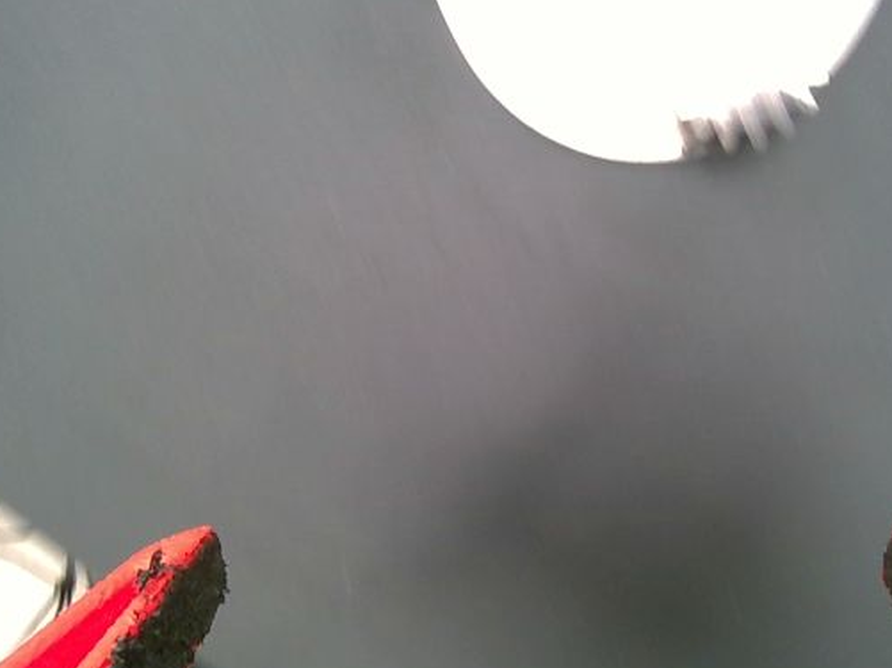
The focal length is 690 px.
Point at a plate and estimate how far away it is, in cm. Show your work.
Location: (631, 61)
Edge pixels: (465, 58), (846, 58)
Apparent size = 846 − 465 = 381 px
Actual size ≈ 11.4 cm
Distance = focal length × actual size ÷ apparent size = 690 × 11.4 ÷ 381 = 20.6 cm
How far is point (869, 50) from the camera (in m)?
0.201
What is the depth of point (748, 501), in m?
0.250
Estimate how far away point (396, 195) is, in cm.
23.1
